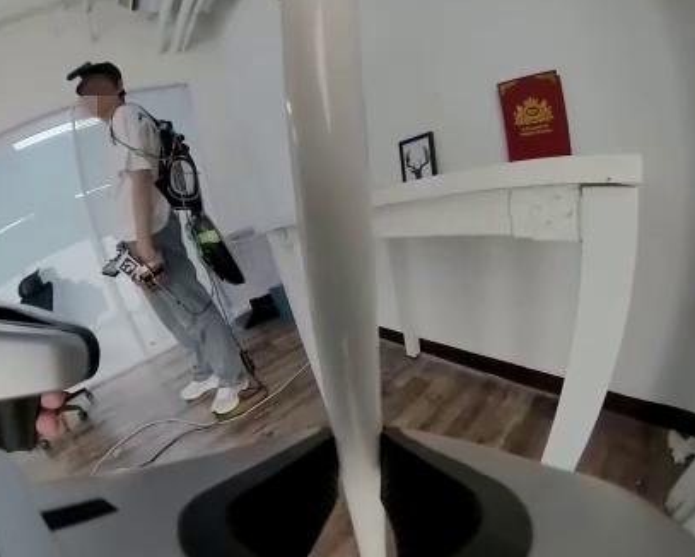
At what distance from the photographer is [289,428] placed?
912 millimetres

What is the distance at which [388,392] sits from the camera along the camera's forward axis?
983 millimetres

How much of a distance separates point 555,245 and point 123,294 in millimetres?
2879

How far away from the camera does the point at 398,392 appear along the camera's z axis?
96.9cm

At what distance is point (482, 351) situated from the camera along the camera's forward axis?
0.915 m

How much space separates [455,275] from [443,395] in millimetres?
461

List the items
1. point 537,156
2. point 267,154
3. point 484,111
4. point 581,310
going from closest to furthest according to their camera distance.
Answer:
point 581,310
point 537,156
point 484,111
point 267,154

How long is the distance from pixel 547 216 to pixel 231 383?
1.358m

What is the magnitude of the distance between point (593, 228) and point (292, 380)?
1.286 m

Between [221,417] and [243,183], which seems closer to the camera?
[221,417]

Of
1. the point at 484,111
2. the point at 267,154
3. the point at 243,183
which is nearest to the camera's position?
the point at 484,111

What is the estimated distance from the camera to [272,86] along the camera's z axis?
1395mm

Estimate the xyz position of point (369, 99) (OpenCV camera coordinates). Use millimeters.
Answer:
(83, -736, 963)

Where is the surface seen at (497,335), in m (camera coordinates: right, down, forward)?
(0.552, 0.203, 0.845)

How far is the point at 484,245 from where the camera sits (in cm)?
79.9

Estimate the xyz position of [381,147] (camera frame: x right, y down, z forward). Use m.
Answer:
(0.135, -0.539, 1.010)

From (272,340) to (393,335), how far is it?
0.888m

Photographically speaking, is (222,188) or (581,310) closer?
(581,310)

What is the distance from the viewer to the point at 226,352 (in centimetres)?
115.0

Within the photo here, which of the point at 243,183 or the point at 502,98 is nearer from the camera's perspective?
the point at 502,98

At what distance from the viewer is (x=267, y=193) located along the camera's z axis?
188.8cm

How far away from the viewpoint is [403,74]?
0.808 m

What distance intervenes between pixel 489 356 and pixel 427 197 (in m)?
0.859
